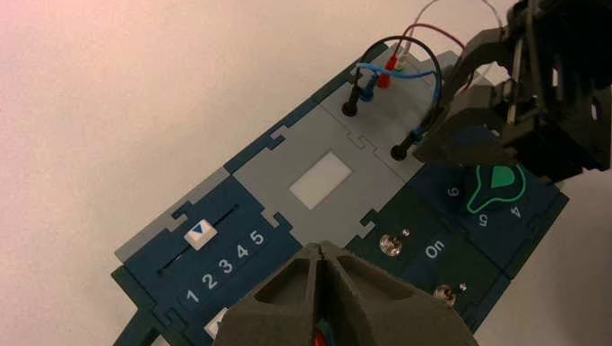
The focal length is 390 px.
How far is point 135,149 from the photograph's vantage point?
1.234 ft

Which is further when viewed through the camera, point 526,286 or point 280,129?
point 526,286

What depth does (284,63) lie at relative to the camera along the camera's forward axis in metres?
0.445

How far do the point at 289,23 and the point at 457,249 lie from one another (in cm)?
32.0

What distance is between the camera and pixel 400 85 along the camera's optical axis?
14.03 inches

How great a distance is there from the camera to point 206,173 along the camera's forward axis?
1.243ft

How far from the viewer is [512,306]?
1.186 feet

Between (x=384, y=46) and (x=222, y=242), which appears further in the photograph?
(x=384, y=46)

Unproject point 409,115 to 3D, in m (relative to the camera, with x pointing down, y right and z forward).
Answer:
(-0.050, 0.090, 0.345)

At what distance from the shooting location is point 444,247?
0.299 m

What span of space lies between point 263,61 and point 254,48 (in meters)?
0.020

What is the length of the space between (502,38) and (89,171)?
355 millimetres

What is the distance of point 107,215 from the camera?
1.138 feet

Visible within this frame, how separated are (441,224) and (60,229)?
0.326m

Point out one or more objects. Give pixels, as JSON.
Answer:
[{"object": "black wire", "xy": [423, 46]}]

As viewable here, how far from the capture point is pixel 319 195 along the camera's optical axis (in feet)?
0.987

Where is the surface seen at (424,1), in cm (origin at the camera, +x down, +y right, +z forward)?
(-22.3, 15.3, 51.9)

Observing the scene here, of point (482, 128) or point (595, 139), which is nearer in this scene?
point (595, 139)
